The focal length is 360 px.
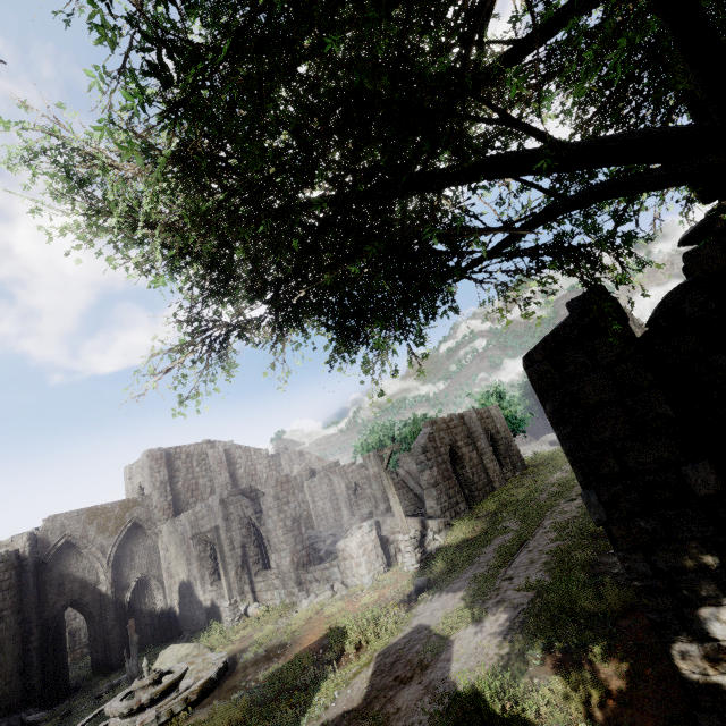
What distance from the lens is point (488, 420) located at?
29.5 meters

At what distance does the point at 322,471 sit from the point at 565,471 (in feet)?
84.8

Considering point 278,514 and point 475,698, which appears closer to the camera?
point 475,698

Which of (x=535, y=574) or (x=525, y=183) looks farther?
(x=535, y=574)

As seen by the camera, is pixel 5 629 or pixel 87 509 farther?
pixel 87 509

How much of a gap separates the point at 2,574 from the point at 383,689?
23.7 metres

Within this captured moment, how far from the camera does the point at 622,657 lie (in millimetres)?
5613

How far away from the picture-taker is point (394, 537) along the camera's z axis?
731 inches

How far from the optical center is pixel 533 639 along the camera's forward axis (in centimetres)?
675

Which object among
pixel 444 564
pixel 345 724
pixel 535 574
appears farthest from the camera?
pixel 444 564

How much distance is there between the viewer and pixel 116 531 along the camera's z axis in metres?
25.3

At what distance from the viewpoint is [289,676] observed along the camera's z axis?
905cm

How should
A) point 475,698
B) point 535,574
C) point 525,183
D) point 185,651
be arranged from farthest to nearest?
point 185,651 → point 535,574 → point 475,698 → point 525,183

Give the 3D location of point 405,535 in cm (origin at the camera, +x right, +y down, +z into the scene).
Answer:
(171, 697, 1462)

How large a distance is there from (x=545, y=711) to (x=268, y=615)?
1358 centimetres

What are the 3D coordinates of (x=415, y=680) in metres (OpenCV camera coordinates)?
(1.00, 6.01, 6.88)

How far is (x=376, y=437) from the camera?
169ft

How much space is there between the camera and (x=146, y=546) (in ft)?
86.9

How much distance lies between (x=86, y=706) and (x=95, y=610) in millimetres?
9145

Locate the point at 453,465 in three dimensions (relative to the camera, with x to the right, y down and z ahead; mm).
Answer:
(5986, 6814, 24094)

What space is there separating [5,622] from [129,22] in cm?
2859

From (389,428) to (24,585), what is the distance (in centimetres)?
4039

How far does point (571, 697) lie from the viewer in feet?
16.7
